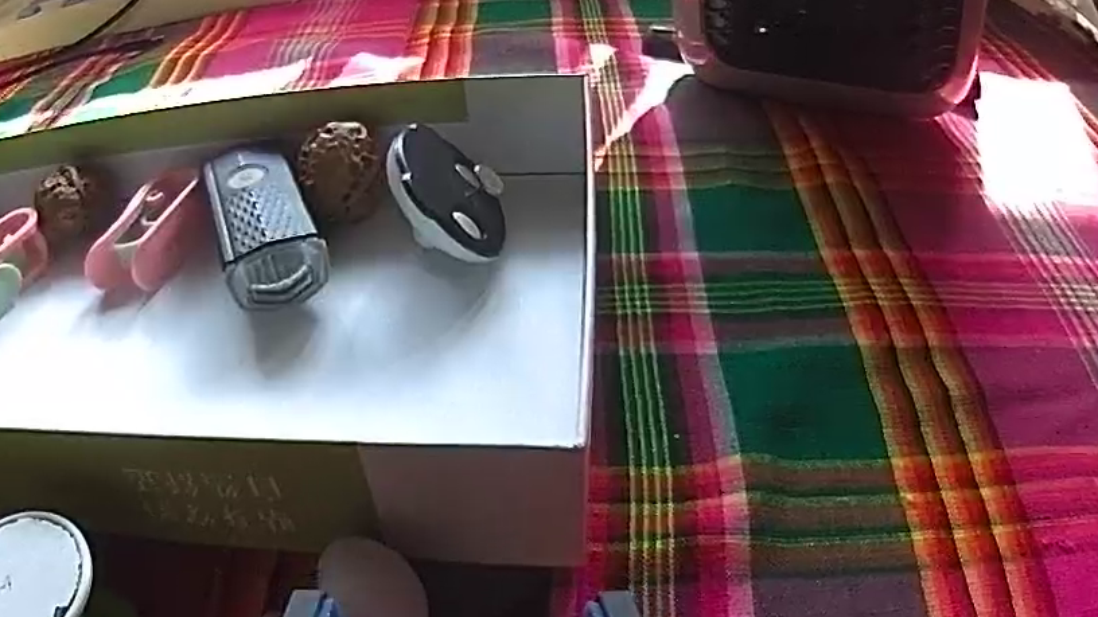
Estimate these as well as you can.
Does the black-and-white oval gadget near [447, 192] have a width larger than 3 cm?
yes
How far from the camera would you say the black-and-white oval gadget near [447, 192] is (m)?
approx. 0.214 m
